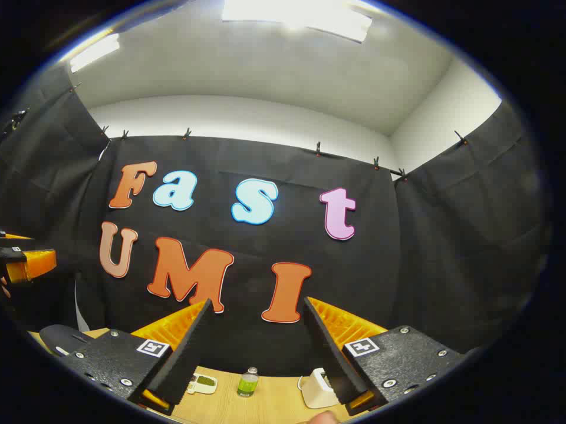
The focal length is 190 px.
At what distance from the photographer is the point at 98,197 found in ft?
2.072

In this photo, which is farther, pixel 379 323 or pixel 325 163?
pixel 325 163

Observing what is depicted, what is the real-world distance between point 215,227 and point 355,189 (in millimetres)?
755

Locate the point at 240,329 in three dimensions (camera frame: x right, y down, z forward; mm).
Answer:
(-150, 522, 590)

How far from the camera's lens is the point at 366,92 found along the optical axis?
1908 millimetres

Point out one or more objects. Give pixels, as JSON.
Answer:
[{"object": "small green bottle", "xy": [248, 383]}, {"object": "cooker", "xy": [61, 338]}, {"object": "white holder", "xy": [318, 388]}]

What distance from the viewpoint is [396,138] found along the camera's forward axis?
2547 millimetres

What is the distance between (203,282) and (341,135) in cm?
253.2

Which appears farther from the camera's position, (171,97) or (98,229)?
(171,97)

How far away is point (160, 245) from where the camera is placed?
65.6cm

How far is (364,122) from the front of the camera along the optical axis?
252.8cm

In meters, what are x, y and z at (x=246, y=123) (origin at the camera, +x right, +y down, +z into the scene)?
(-0.397, -1.181, 1.955)

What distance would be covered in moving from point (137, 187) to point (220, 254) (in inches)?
23.14

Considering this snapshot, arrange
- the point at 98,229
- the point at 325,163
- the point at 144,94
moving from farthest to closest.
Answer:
the point at 144,94 > the point at 325,163 > the point at 98,229

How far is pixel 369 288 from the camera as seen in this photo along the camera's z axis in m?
0.729

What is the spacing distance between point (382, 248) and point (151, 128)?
97.65 inches

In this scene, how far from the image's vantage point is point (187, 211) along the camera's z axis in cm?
74.5

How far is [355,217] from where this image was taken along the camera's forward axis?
89.6cm
